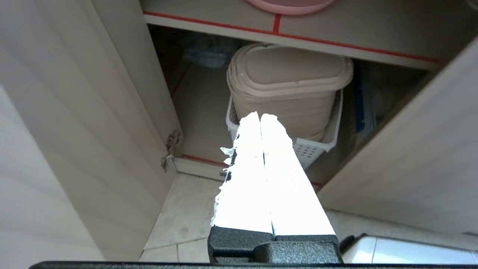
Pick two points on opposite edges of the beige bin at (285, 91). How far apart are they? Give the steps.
True span ≈ 22.5 cm
Endpoints: (227, 80), (333, 100)
Span in pixels = sqrt((333 - 227)^2 + (100 - 80)^2) = 108 px
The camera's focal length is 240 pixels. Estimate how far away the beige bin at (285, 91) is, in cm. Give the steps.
Distance from the camera = focal length * true span / span in pixels = 240 * 22.5 / 108 = 50.0 cm
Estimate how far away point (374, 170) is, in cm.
45.6
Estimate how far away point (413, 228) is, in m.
0.72
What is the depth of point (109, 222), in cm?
44.4
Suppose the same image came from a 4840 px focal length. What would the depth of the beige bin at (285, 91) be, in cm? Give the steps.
Distance from the camera = focal length * true span / span in pixels = 4840 * 22.5 / 108 = 1008.3 cm
